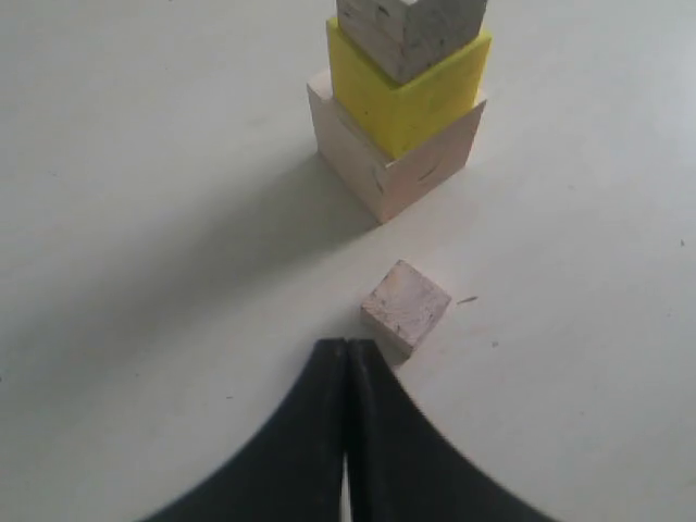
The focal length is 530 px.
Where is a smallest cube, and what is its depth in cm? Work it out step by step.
Location: (407, 305)
Edges: (381, 335), (428, 279)
Size in the image = sqrt((428 - 381)**2 + (335 - 279)**2) = 73 px
Physical size ~ 4.5 cm
Depth = focal length * physical size / size in the image = 530 * 4.5 / 73 = 32.7 cm
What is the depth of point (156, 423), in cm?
33.4
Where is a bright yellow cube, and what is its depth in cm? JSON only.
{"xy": [397, 114], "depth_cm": 26.9}
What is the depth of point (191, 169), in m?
0.405
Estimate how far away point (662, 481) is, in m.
0.306
